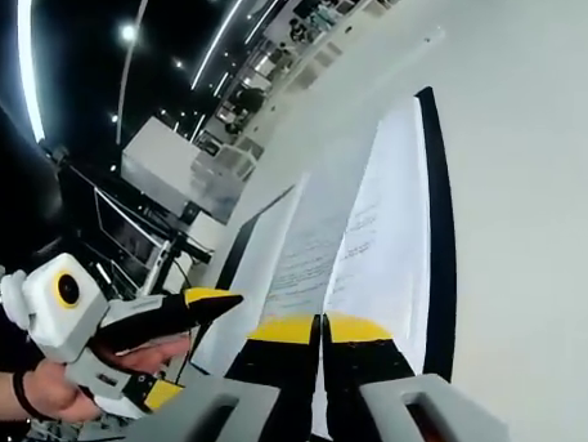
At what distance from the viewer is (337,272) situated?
0.202 metres

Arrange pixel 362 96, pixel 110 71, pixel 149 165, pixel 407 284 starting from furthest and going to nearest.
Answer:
1. pixel 149 165
2. pixel 110 71
3. pixel 362 96
4. pixel 407 284

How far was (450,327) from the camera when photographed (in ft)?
0.360

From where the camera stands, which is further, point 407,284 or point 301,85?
point 301,85

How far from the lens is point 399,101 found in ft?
0.919

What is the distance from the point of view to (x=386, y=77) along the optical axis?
353 millimetres

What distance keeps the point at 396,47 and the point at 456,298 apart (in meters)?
0.463

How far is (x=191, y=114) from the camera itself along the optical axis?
4.701 m

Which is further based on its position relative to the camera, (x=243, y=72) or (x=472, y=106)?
(x=243, y=72)

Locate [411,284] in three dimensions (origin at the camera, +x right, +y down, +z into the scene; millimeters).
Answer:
(64, 36, 139)

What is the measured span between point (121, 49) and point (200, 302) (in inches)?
146.39

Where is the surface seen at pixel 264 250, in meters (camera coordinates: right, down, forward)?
(-0.042, 0.042, 0.382)

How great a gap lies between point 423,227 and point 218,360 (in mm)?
300

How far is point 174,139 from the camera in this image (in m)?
4.483

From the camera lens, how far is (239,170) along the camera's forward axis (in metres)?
3.515

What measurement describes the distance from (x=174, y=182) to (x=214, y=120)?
1524 millimetres

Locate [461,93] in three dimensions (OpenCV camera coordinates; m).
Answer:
(0.146, -0.110, 0.186)

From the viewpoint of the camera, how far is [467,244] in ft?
0.415

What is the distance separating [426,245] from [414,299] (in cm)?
3.3

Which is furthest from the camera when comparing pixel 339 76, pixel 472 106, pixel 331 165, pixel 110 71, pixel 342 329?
pixel 110 71

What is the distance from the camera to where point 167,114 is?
14.912 ft

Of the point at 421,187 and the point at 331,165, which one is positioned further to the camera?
the point at 331,165

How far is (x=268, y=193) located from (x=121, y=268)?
4.198ft
